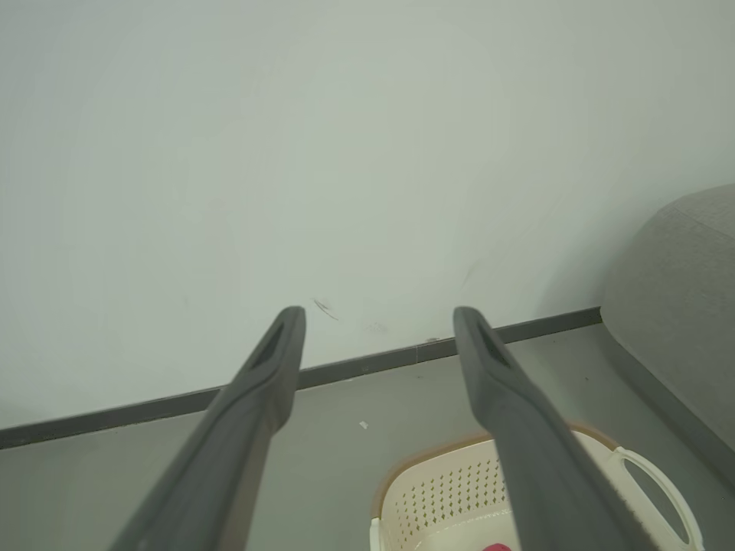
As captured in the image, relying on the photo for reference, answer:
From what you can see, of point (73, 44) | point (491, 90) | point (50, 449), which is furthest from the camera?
point (50, 449)

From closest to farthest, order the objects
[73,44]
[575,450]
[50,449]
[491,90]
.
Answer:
1. [575,450]
2. [73,44]
3. [491,90]
4. [50,449]

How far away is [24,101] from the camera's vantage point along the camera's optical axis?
1.347 feet

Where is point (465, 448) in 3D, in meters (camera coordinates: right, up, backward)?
(0.113, -0.199, -0.430)

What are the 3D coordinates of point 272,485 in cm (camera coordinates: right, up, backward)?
(-14.0, -31.2, -56.7)

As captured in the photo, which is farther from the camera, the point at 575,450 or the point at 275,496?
the point at 275,496

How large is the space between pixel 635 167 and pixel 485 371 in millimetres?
677

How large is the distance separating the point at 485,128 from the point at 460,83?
0.073 m

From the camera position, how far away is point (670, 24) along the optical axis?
46.0cm

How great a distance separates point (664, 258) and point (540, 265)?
20.5cm

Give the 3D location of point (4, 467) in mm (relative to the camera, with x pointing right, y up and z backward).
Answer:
(-607, -322, -626)

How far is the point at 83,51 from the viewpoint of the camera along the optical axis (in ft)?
1.295

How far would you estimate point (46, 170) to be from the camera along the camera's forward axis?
45.5 centimetres

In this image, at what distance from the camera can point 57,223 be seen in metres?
0.493

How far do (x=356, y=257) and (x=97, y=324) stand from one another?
411 mm

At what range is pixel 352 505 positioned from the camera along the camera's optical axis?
534mm

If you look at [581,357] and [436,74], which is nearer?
[436,74]

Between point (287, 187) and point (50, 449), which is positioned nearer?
point (287, 187)

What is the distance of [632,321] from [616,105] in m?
0.325

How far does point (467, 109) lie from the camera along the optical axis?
1.609 feet

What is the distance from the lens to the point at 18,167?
44.8 centimetres

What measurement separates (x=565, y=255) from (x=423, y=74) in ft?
1.373

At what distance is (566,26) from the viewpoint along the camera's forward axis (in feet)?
1.465
